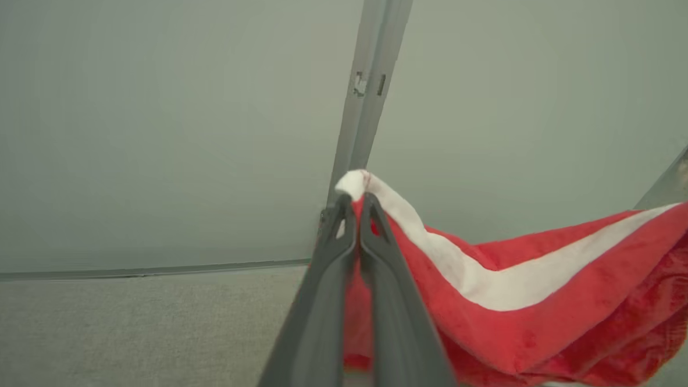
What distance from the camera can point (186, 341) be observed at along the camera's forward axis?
0.21m

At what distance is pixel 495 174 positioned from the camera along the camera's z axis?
2.027ft

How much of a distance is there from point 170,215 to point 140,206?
0.05 metres

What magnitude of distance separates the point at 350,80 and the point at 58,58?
0.38m

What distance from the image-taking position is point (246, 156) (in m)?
0.47

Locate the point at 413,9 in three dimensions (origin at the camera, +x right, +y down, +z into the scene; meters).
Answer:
(0.100, -0.266, 0.399)

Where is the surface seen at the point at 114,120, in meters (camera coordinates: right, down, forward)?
(-0.325, -0.104, 0.395)

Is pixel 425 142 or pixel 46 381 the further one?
pixel 425 142

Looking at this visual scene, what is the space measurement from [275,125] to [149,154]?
197mm

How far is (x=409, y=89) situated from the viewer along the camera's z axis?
1.540 feet

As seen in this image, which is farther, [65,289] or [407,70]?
[407,70]

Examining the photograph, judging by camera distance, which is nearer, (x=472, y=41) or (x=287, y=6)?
(x=287, y=6)

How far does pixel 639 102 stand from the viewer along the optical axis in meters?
0.57

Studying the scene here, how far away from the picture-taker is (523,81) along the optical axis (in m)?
0.50

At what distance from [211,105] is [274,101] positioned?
9.0 cm

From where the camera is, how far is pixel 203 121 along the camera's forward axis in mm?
423

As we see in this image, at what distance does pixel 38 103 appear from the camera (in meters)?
0.36

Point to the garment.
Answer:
[558,336]
